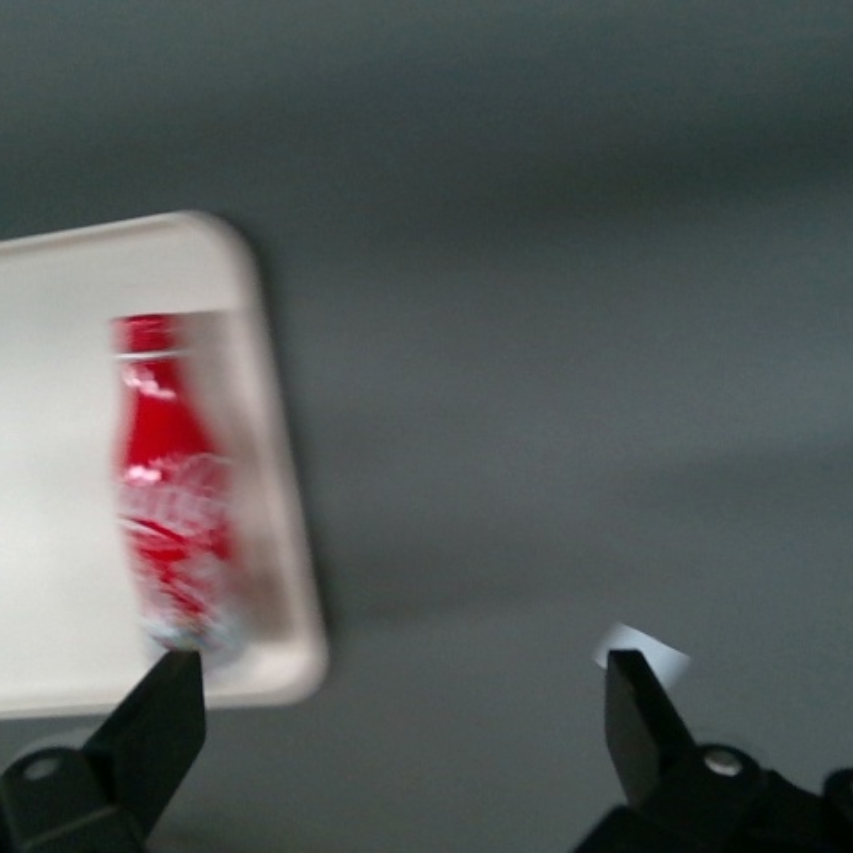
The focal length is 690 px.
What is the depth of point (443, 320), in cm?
34.5
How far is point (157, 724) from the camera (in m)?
0.118
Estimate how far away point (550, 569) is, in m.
0.367
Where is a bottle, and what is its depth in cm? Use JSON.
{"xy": [173, 475], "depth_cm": 33.1}
